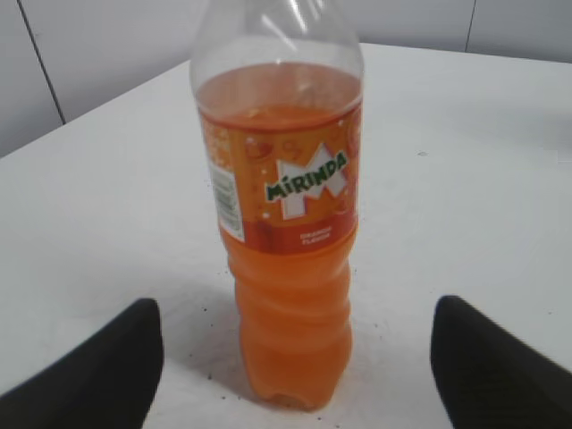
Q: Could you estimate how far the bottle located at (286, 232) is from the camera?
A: 6.4 in.
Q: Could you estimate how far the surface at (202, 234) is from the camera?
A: 13.2 in.
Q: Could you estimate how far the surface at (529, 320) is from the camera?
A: 10.7 in.
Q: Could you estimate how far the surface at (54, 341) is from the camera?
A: 10.2 in.
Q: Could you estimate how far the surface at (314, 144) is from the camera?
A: 5.6 in.
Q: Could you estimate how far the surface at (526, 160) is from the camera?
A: 16.8 in.
